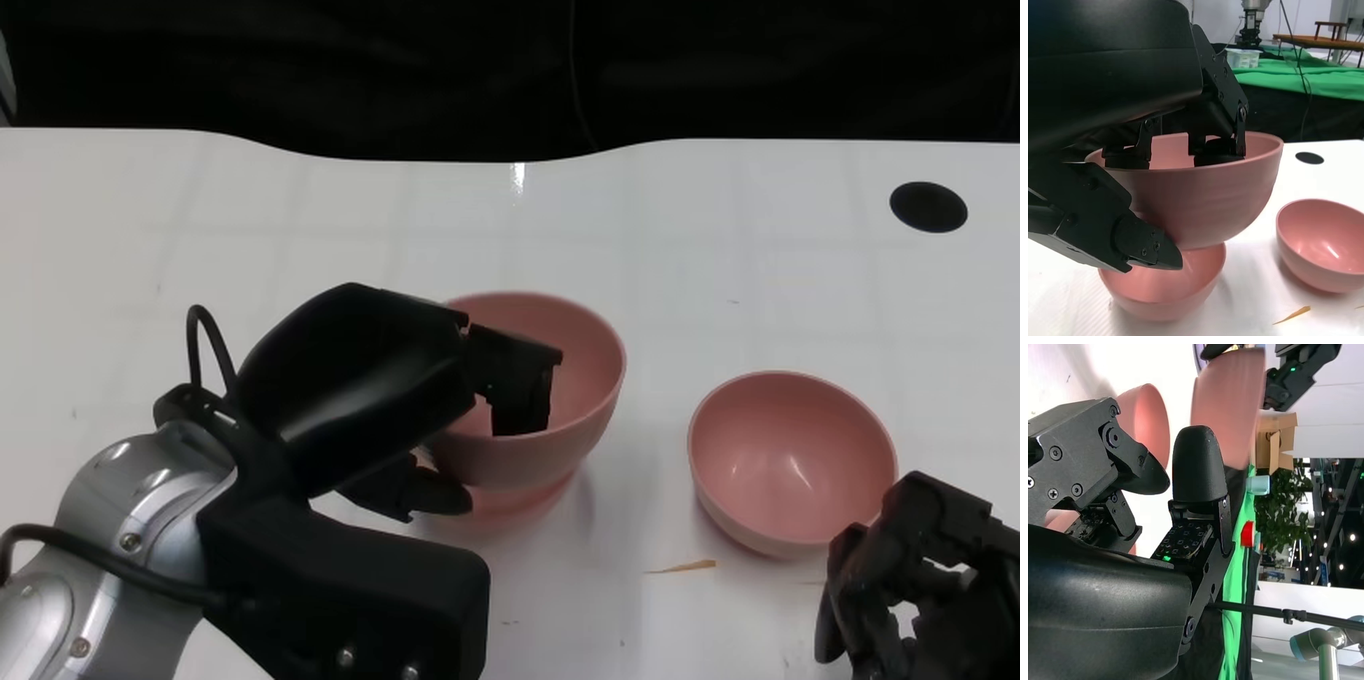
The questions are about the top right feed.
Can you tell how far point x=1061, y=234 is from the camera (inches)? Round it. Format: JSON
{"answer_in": 3}
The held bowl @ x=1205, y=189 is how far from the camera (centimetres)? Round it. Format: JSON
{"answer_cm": 13}
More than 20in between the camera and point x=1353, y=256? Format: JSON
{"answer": false}
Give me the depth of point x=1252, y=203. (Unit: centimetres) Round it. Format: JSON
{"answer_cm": 15}
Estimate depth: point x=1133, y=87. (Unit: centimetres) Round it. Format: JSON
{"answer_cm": 7}
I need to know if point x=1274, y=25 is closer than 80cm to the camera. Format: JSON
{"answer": false}
